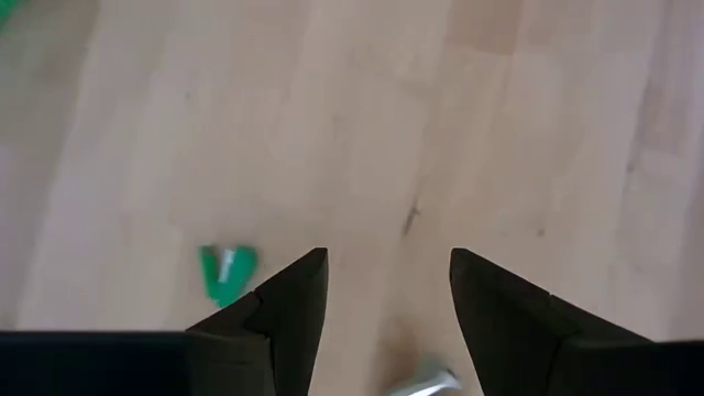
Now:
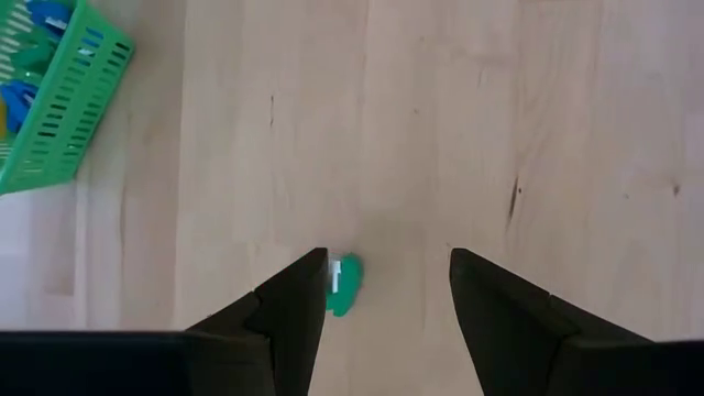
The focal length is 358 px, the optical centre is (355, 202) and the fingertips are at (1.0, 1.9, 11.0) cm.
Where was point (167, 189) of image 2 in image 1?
[49, 144]
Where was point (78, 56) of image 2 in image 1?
out of view
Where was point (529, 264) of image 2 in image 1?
[414, 279]
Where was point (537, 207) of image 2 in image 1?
[429, 229]
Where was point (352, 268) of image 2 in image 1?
[246, 258]
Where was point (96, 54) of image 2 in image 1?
out of view
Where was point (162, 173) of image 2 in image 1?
[46, 125]
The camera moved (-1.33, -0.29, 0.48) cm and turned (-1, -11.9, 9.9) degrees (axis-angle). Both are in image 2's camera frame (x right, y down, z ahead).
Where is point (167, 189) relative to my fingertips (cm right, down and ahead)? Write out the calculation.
Match in image 1: (49, 144)
Lens distortion: small, but the parallax is too slight for a reliable depth
Depth ≈ 27.7 cm
Right of the camera ≈ -14.7 cm
Down from the camera ≈ -1.0 cm
Offset = (right, down, depth) - fingertips = (-14.7, -1.0, 27.7) - (1.0, 1.9, 11.0) = (-15.7, -2.9, 16.7) cm
Between the fingers? no
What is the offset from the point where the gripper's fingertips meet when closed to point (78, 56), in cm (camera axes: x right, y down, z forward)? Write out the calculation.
Match in image 1: out of view, so can't triangulate
Depth ≈ 23.5 cm
Right of the camera ≈ -18.5 cm
Down from the camera ≈ -9.7 cm
Offset = (right, down, depth) - fingertips = (-18.5, -9.7, 23.5) - (1.0, 1.9, 11.0) = (-19.5, -11.6, 12.5) cm
Between the fingers? no
